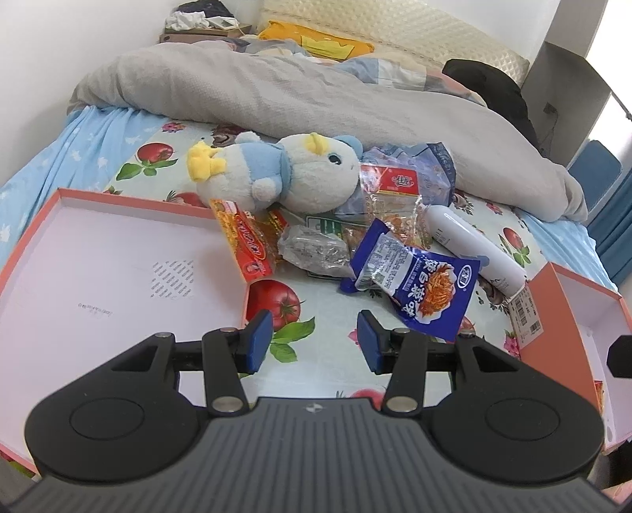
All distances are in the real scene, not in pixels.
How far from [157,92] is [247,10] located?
1553mm

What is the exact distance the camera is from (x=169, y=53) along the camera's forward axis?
0.52 metres

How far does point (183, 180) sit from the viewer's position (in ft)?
1.40

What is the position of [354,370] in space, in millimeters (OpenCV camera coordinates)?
(42, 133, 296)

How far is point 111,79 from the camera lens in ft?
1.57

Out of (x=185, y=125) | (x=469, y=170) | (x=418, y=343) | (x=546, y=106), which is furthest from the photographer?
(x=546, y=106)

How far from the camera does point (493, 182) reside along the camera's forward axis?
62.3 centimetres

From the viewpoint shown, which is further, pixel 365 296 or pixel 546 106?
pixel 546 106

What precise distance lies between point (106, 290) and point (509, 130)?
1129 mm

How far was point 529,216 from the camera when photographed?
0.69m

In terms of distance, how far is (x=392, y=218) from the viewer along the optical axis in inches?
16.96

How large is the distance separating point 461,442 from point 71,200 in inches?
18.83

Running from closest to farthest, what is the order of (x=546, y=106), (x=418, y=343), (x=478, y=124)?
(x=418, y=343)
(x=478, y=124)
(x=546, y=106)

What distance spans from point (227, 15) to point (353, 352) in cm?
203.2

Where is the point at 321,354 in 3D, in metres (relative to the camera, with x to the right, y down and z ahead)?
(0.006, 0.115, 0.300)

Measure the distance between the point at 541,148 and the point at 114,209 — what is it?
8.069 ft

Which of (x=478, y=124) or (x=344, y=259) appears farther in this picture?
(x=478, y=124)

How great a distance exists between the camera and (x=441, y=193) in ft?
1.58

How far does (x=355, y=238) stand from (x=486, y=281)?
0.855 feet

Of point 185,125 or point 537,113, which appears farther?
point 537,113

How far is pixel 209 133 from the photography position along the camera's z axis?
53.9cm

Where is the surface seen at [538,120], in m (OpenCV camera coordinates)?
(1.720, -0.978, 1.629)

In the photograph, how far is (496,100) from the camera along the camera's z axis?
95.9cm
